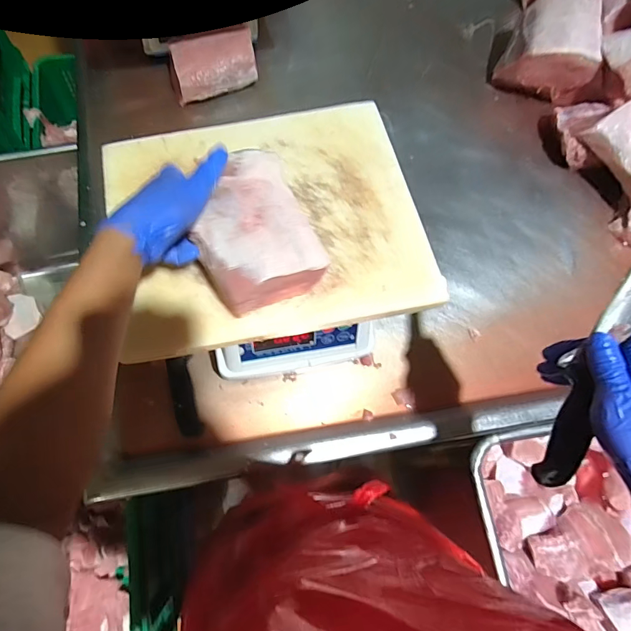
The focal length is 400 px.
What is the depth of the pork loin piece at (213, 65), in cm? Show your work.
Opposite edges: (172, 73), (255, 56)
True size ≈ 16.4 cm
Size in the image = √((255 − 172)² + (73 − 56)²) = 85 px
Depth = focal length × true size ÷ size in the image = 400 × 16.4 ÷ 85 = 77.2 cm
